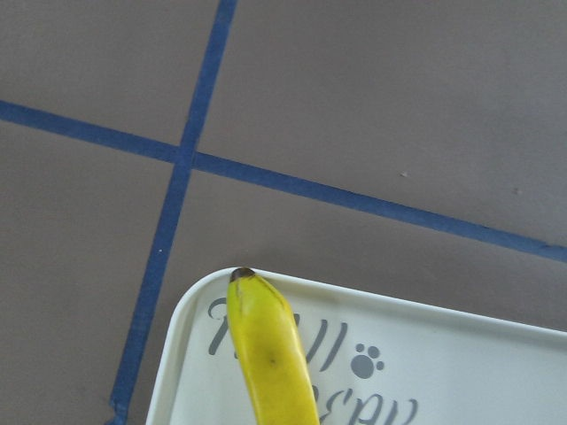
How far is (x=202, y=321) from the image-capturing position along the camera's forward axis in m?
0.216

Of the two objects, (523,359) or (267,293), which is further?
(523,359)

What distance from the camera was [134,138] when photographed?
221 mm

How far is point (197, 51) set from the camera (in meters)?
0.232

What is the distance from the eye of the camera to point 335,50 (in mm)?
248

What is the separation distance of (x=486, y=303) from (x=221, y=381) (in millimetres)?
163

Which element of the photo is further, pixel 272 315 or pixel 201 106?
pixel 201 106

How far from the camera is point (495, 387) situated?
24.4cm

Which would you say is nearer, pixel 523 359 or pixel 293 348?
pixel 293 348

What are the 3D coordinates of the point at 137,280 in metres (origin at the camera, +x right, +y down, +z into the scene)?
(-0.076, 0.034, 0.214)

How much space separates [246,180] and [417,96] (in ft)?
0.391

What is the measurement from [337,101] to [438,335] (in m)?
0.149

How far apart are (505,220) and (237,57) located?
19.1 centimetres

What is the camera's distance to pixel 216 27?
0.774 ft

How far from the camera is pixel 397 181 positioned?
24.7 centimetres

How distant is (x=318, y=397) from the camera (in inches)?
8.80

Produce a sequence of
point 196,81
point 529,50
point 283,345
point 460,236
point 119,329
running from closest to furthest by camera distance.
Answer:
point 283,345, point 119,329, point 196,81, point 460,236, point 529,50

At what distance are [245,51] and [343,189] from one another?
0.319 feet

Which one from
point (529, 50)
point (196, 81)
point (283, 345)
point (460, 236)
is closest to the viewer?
point (283, 345)

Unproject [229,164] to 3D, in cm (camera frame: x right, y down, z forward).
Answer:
(-3.1, -2.8, 22.9)

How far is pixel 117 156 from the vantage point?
21.9 centimetres

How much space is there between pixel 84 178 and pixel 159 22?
0.096m

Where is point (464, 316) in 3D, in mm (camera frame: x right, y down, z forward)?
(105, 59, 239)
